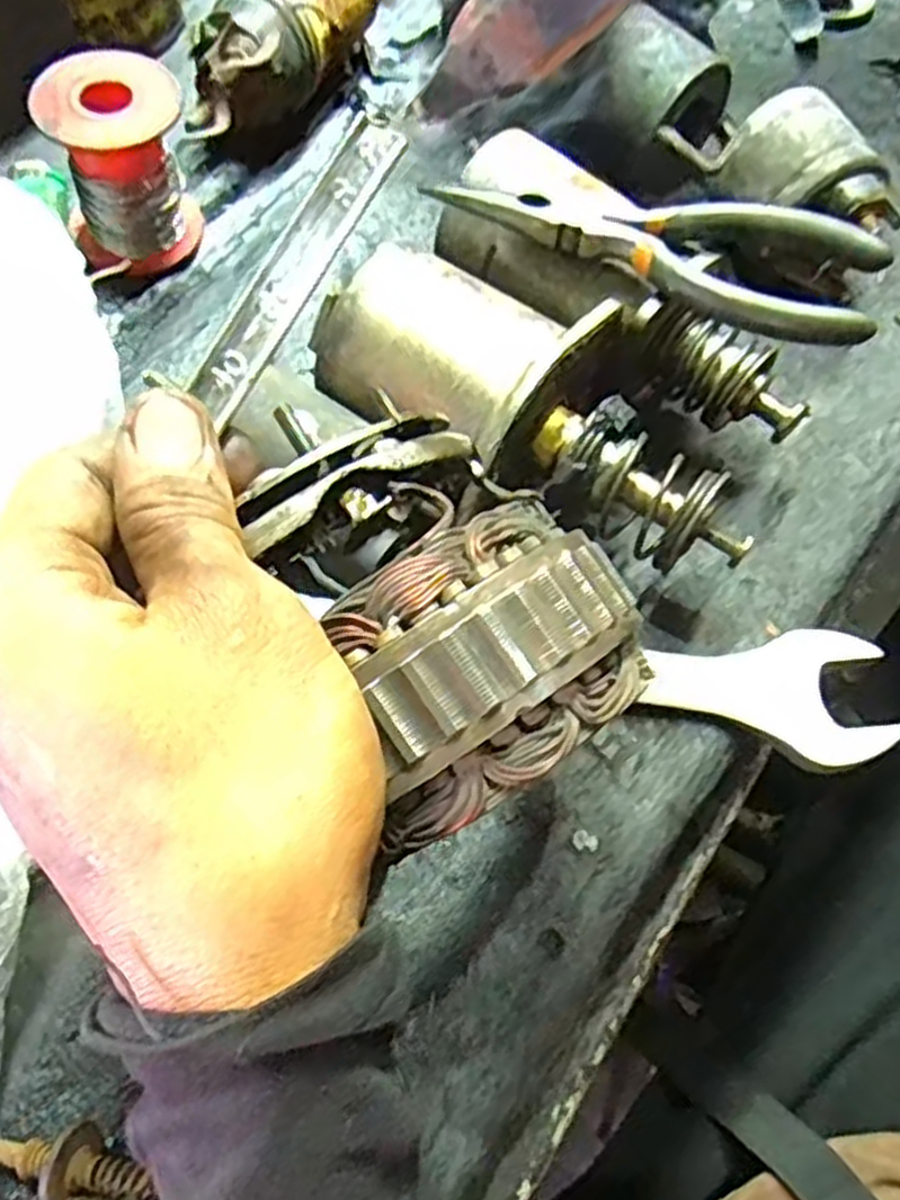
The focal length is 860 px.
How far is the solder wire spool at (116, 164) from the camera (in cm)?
33.5
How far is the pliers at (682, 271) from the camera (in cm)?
28.4
